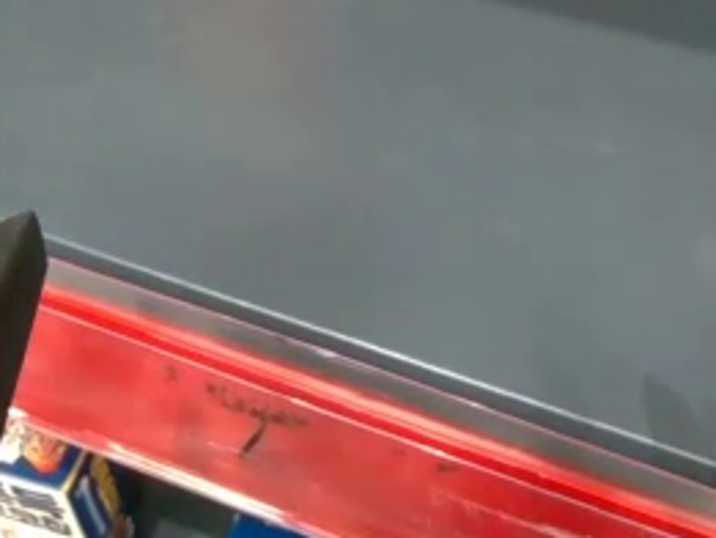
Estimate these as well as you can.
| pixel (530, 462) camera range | 17.2cm |
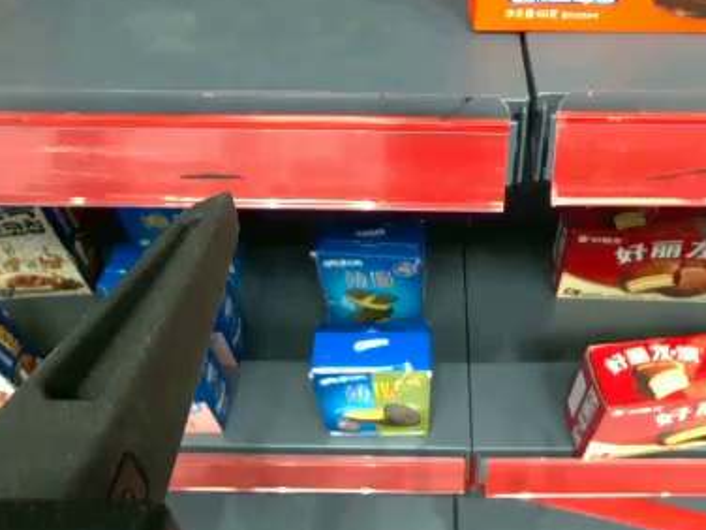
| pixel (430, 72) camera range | 26.1cm |
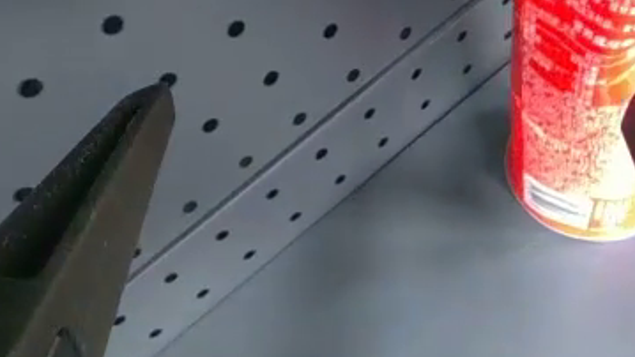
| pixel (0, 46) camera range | 13.7cm |
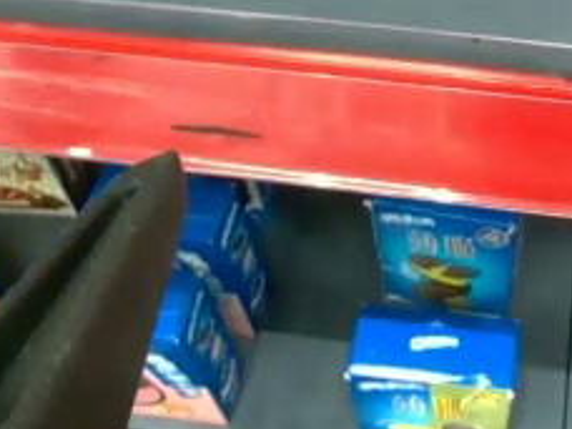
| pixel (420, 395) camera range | 47.2cm |
